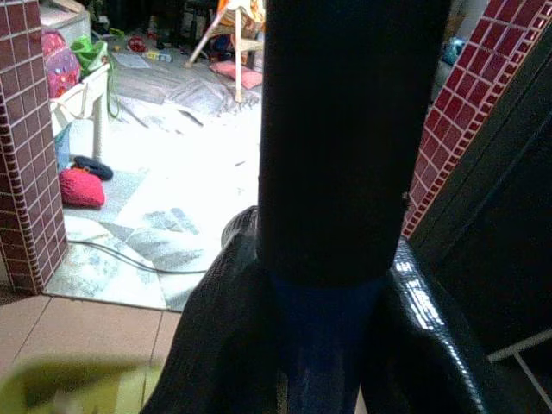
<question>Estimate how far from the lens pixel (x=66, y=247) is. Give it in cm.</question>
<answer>approx. 103.9 cm</answer>
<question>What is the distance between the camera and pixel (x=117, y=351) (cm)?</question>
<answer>approx. 86.4 cm</answer>
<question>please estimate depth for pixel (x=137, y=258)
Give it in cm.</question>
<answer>approx. 109.9 cm</answer>
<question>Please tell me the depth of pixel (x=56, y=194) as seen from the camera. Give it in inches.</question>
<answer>approx. 35.6 in</answer>
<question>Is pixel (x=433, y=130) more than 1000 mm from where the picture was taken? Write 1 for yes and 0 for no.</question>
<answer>0</answer>
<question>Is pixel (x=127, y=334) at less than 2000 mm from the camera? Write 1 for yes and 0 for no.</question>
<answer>1</answer>
